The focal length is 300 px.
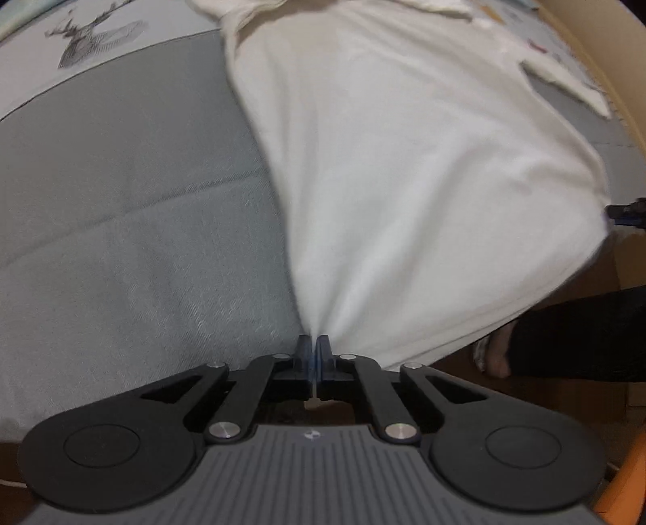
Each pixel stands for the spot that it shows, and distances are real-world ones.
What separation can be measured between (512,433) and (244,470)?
6.0 centimetres

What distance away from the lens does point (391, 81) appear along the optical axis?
229 mm

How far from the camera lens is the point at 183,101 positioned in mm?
210

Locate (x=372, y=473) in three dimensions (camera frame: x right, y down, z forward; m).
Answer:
(0.011, 0.039, 0.048)

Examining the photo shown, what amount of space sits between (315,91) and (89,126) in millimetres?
205

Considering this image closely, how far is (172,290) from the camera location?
0.573ft

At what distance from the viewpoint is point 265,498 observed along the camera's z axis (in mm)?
41

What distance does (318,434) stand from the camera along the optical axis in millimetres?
61

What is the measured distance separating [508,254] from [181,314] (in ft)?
0.789

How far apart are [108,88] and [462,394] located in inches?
13.91

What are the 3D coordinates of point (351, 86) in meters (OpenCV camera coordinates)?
(0.029, -0.158, 0.219)

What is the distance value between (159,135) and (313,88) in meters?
0.130

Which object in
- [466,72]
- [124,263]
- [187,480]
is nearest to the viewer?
[187,480]

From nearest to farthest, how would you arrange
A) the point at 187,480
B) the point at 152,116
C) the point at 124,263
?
the point at 187,480 → the point at 124,263 → the point at 152,116

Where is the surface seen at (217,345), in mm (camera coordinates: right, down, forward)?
(-60, 44, 172)

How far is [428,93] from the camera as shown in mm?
233

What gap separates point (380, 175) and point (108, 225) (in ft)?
0.651

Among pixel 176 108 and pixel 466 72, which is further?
pixel 466 72

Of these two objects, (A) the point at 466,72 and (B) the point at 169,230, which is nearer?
(B) the point at 169,230

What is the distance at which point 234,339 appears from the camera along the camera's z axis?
0.175 metres

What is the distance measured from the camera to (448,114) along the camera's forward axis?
9.06 inches

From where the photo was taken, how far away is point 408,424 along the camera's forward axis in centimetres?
6.2

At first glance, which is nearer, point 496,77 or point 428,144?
point 428,144
